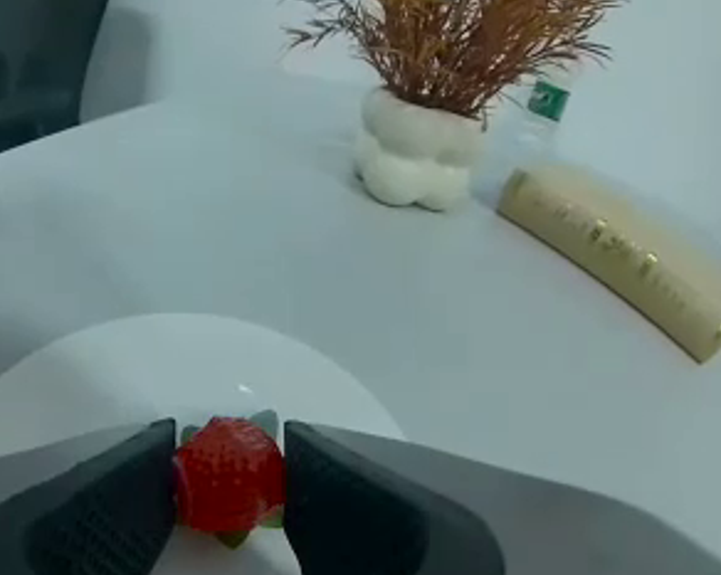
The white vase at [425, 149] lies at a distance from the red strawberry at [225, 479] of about 9.9 inches.
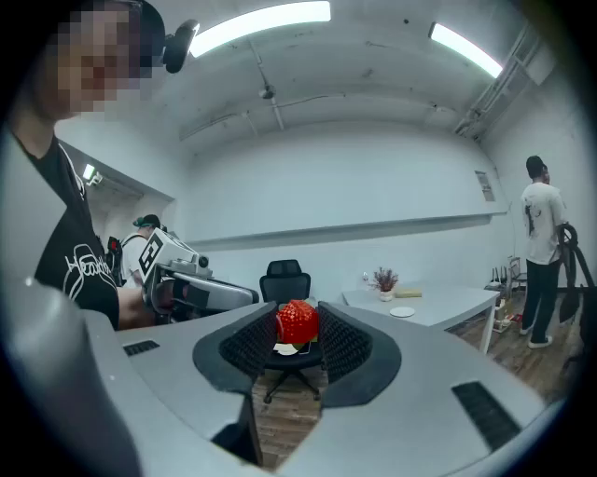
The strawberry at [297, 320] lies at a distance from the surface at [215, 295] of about 3.9 inches.
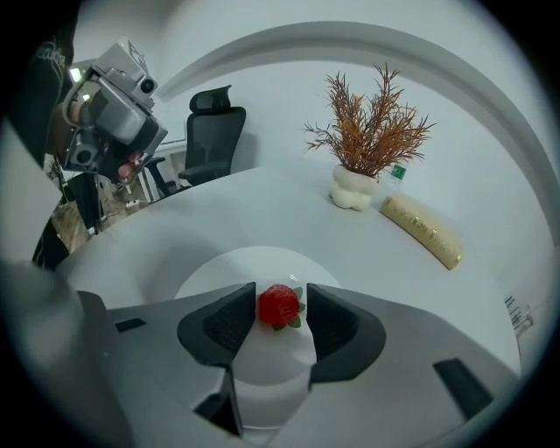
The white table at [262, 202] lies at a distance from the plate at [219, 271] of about 6.3 inches.
